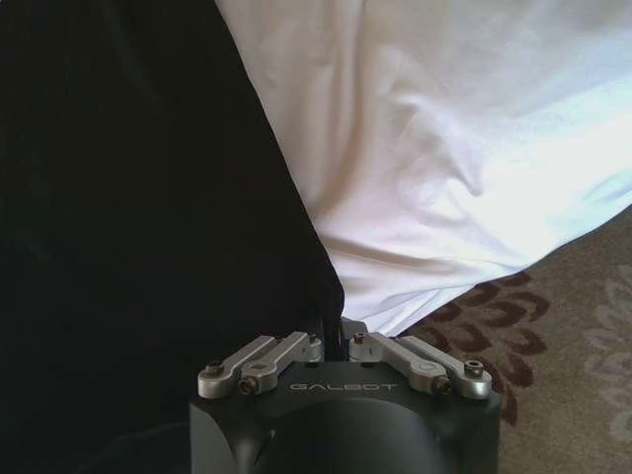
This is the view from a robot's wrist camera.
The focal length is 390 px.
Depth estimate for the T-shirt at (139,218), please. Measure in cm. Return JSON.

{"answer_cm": 25.8}

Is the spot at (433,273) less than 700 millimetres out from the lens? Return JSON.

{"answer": true}

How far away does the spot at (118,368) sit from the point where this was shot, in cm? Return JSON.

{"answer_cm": 26.6}

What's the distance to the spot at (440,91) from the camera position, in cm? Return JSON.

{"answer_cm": 25.9}

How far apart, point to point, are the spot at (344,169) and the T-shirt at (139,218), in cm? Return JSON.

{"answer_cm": 14.3}

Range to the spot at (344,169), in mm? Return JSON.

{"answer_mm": 269}

